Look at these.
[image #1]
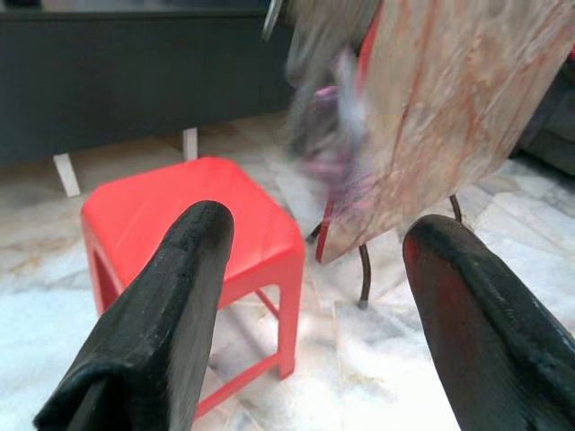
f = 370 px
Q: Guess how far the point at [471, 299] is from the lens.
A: About 68 mm
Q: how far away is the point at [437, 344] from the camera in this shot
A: About 85 mm
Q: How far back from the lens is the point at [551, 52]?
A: About 932 mm
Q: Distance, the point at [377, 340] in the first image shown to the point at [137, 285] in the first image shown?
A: About 1007 mm
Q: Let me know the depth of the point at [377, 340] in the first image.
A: About 977 mm
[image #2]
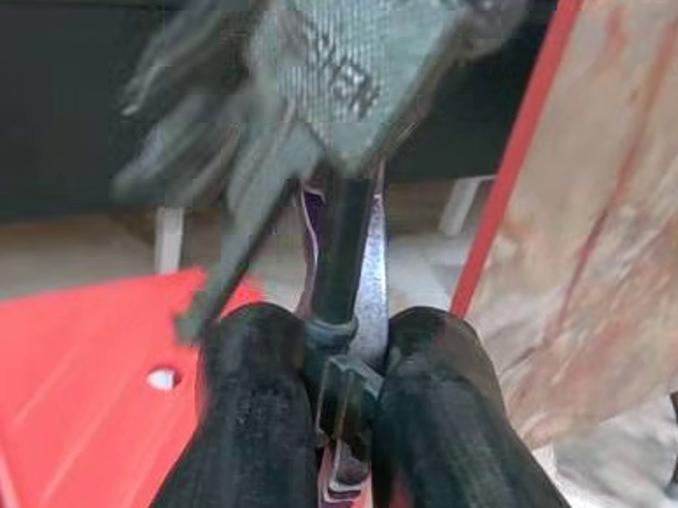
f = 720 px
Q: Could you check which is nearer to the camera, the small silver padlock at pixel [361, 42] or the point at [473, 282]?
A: The small silver padlock at pixel [361, 42]
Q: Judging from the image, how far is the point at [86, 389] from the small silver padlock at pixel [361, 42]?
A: About 527 mm
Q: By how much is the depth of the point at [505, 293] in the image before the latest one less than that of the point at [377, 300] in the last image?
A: 31 mm
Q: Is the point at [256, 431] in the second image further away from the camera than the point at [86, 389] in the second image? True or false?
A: False
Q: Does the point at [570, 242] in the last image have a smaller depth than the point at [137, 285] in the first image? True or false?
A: False
